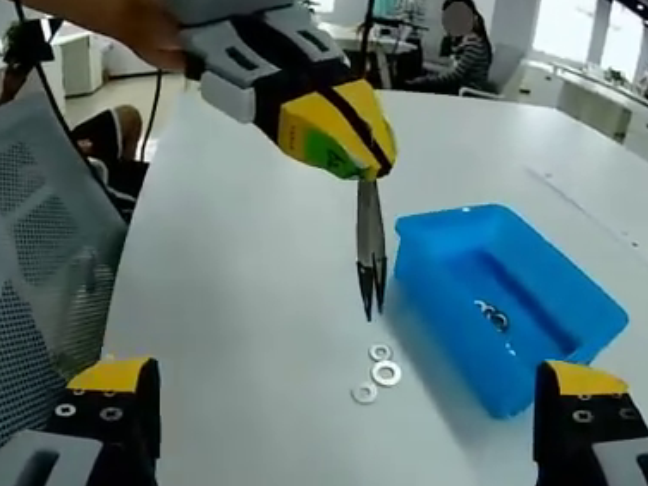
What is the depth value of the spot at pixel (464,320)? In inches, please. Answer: 8.5
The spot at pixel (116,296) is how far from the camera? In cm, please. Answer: 25.0
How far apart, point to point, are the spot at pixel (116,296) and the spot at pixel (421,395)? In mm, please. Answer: 232
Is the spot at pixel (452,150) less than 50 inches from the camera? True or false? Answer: True.
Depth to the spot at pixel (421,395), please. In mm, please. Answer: 210
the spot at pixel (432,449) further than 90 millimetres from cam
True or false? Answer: True.
